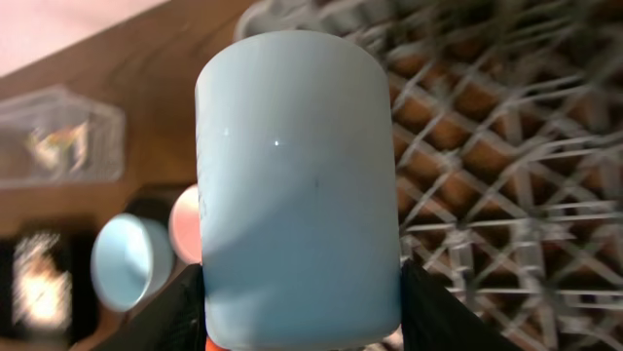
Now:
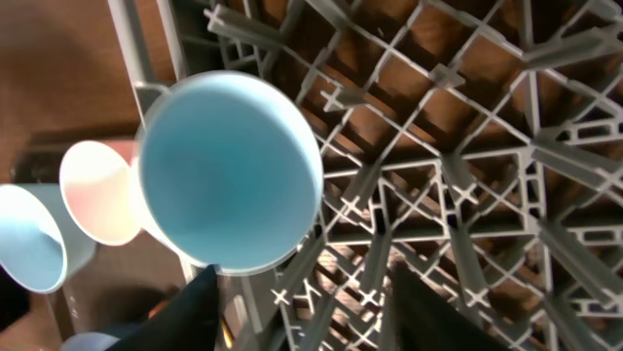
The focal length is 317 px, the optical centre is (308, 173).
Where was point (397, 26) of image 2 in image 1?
[423, 128]
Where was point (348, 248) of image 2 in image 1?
hidden
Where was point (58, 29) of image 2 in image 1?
[184, 113]
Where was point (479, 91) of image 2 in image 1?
[484, 176]
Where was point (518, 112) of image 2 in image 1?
[514, 193]
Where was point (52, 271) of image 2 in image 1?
[130, 293]
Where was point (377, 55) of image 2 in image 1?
[408, 146]
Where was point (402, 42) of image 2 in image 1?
[427, 138]
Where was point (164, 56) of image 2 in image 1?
hidden
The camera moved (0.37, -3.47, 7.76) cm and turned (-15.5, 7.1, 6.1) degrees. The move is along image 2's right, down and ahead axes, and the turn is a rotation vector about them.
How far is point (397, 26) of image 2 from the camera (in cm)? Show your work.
In image 1: (423, 128)
Lens distortion: small
Corrected for the turn = (423, 128) rotated by (15.5, -7.1, -6.1) degrees = (377, 27)
Shift in x = 377 − 397 = -20 px
Pixels from centre = 377 − 308 = 69 px
Depth = (focal length × move right − pixels from centre × move ahead) / shift = (317 × 0.37 − 69 × 7.76) / (-20) = (117.29 − 535.44) / (-20) = -418.15 / (-20) = 20.9 cm
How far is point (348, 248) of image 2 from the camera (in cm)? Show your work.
In image 1: hidden, so can't triangulate
Estimated depth ≈ 25.7 cm
